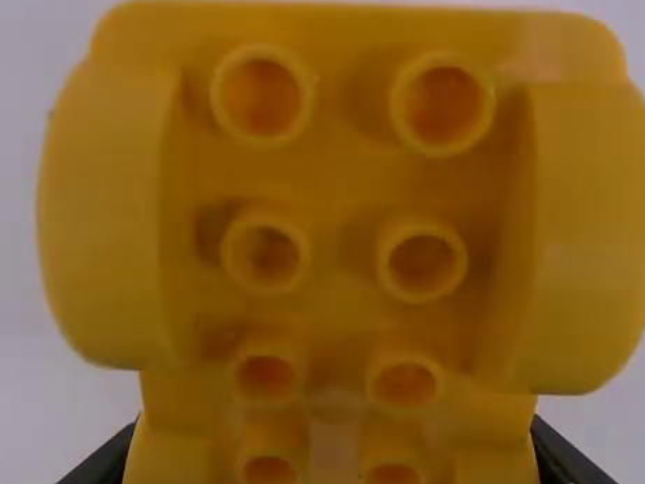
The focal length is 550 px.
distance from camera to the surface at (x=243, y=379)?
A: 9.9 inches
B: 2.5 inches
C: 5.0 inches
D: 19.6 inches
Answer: B
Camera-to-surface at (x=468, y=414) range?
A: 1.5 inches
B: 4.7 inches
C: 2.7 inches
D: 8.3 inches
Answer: C
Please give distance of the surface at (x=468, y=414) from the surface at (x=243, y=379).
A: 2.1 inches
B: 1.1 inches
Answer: B
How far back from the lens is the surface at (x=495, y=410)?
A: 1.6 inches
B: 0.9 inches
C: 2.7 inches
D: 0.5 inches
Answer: C
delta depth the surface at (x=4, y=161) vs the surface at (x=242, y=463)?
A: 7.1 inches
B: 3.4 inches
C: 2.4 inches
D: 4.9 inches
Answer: B
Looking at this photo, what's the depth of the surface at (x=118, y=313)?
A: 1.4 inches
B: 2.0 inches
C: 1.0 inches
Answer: B
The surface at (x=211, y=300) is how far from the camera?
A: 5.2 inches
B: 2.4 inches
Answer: B
